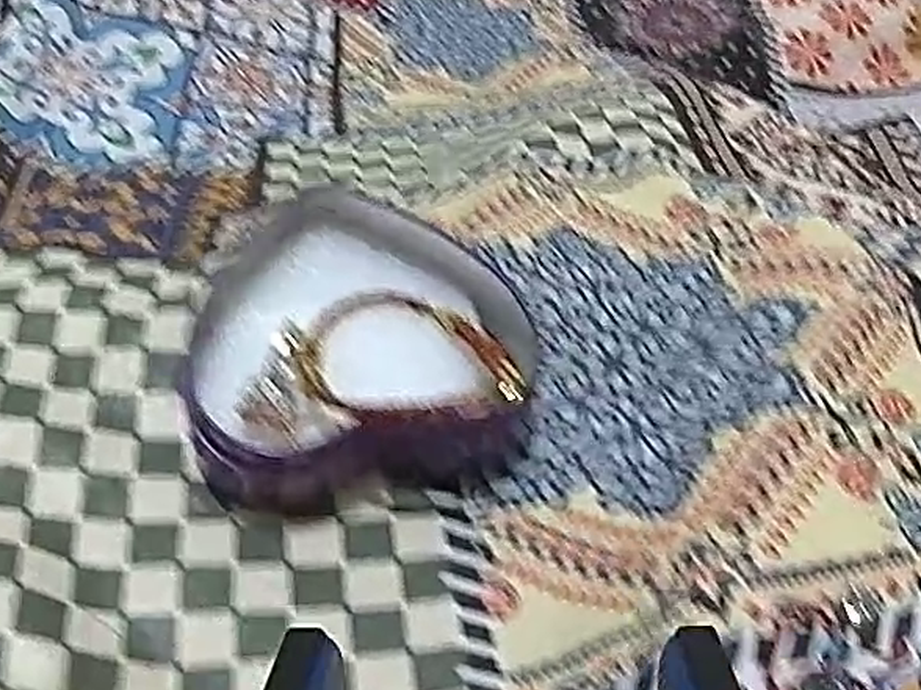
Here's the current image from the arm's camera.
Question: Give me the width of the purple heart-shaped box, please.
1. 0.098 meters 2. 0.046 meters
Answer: 1.

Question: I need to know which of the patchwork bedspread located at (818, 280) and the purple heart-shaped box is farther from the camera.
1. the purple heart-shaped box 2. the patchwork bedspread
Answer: 2.

